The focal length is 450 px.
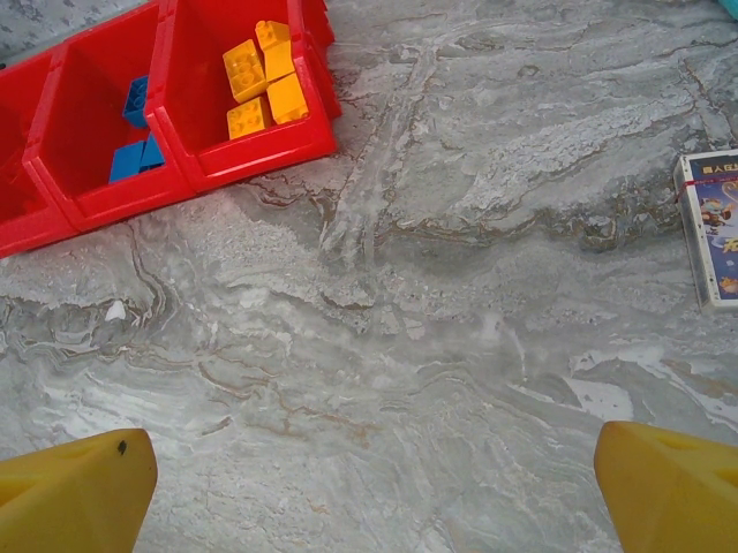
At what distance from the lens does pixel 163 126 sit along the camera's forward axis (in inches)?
12.96

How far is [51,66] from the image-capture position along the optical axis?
15.82 inches

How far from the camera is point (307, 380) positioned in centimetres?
29.3

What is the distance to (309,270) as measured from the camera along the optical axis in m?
0.33

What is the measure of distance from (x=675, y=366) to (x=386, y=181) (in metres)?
0.21

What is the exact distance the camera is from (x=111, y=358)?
1.165 feet

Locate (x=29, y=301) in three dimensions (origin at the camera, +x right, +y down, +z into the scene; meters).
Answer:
(-0.318, 0.022, 0.415)

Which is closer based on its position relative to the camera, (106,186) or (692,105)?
(692,105)

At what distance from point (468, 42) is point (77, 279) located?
39.5cm

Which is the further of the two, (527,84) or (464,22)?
(464,22)

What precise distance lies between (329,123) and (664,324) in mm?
243

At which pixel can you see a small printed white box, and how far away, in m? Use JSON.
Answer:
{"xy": [709, 228], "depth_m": 0.230}

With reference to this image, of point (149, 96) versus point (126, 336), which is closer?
point (149, 96)

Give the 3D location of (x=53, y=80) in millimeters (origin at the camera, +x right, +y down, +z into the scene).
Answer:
(-278, -173, 391)

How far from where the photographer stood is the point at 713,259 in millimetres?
224

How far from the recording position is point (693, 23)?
29.7 centimetres

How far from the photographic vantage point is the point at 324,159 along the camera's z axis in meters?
0.36

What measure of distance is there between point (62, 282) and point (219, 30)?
0.27 metres
